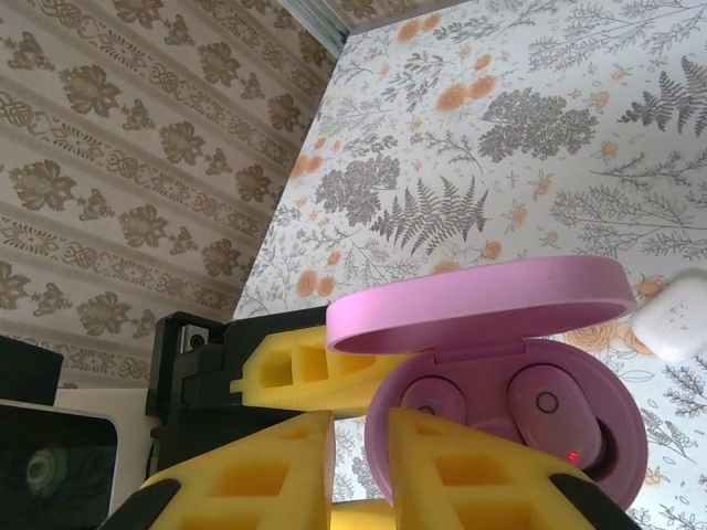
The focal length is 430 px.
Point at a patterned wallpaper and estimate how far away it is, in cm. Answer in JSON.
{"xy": [156, 116], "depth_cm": 63.3}
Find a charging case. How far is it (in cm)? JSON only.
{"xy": [536, 392], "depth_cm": 9.5}
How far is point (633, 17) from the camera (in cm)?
41.5
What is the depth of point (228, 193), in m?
0.73
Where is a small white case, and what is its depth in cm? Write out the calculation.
Position in the image: (668, 325)
Edge pixels: (669, 284), (669, 361)
Size in pixels = 361 - 284 = 77 px
Real size ≈ 5.5 cm
Distance = focal length × real size / size in pixels = 430 × 5.5 / 77 = 30.7 cm
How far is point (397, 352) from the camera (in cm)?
11.0
